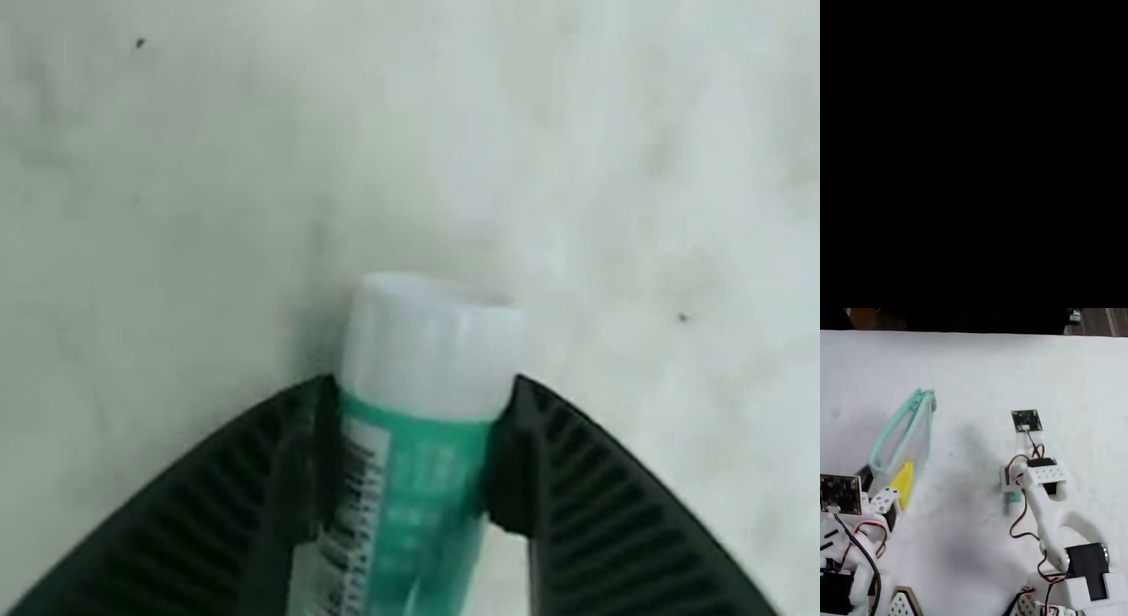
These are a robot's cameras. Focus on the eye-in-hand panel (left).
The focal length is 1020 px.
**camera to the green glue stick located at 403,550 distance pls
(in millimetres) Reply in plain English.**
I'd say 125 mm.

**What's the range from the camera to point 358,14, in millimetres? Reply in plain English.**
134 mm or so.

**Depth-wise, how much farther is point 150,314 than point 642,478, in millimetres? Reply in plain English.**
Roughly 32 mm farther from the camera.

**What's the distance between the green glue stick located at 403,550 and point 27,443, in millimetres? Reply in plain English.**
57 mm or so.

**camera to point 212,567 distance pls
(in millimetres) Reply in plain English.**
About 100 mm.

